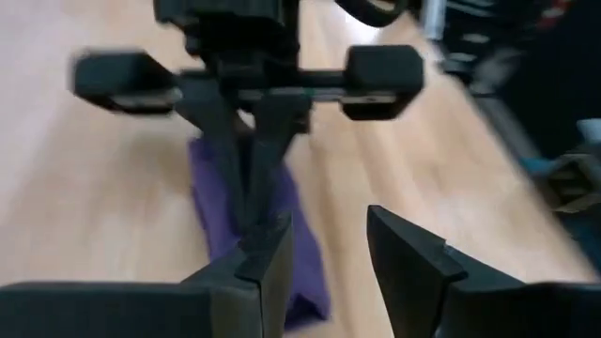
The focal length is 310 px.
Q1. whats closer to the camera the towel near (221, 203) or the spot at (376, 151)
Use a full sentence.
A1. For the towel near (221, 203) versus the spot at (376, 151), closer to the camera is the towel near (221, 203).

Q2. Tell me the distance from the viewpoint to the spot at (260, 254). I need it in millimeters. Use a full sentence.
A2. The range from the camera to the spot at (260, 254) is 69 millimeters.

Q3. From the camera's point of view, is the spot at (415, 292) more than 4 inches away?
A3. no

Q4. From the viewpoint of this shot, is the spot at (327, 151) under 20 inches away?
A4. yes

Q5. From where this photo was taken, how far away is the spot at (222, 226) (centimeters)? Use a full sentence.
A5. In this image, the depth of the spot at (222, 226) is roughly 16.4 centimeters.

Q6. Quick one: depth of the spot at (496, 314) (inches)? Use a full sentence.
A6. The estimated depth of the spot at (496, 314) from the camera is 1.8 inches.

